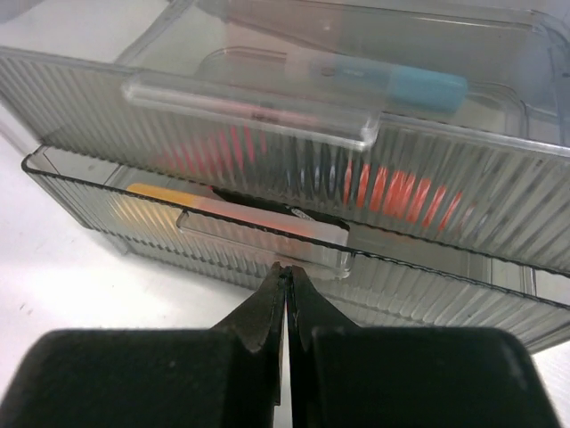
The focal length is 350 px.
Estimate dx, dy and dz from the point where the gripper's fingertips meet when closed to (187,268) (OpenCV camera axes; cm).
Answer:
(-6.6, 1.1, 8.4)

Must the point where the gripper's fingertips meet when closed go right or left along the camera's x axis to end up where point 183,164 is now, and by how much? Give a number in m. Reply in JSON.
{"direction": "left", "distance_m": 0.038}

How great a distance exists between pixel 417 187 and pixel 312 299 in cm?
4.6

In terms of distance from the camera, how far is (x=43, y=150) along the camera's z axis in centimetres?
15.8

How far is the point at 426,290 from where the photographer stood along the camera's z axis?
14.0 centimetres

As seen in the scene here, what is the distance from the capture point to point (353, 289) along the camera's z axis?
6.28 inches

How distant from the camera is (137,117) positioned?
120 mm

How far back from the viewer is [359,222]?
127 millimetres

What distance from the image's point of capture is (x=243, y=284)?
222 millimetres

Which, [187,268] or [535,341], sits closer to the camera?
[535,341]

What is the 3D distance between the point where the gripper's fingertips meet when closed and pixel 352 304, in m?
0.047

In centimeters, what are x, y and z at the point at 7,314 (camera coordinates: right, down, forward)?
(-18.5, 6.4, 22.8)

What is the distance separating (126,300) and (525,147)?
23.1 cm

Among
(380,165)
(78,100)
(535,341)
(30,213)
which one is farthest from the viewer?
(30,213)

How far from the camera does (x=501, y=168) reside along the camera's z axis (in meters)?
0.093

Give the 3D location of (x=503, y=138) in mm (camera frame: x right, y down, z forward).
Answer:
(54, -20, 88)

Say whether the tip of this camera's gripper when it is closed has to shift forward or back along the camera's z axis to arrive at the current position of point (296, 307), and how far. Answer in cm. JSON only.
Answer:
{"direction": "back", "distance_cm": 5.3}

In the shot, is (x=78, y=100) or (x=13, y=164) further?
(x=13, y=164)

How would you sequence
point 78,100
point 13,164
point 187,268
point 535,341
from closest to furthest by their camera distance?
point 78,100 < point 535,341 < point 187,268 < point 13,164

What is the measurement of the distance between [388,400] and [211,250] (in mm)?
154

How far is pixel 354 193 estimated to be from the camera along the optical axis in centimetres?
11.6

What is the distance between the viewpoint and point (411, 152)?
9.6cm

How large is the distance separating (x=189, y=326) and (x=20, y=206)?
7.16 inches

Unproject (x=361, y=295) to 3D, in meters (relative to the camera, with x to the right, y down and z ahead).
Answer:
(0.033, 0.037, 0.163)

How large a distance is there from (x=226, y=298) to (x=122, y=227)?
7.9 cm

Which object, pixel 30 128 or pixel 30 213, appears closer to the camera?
pixel 30 128

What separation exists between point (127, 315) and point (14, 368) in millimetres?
69
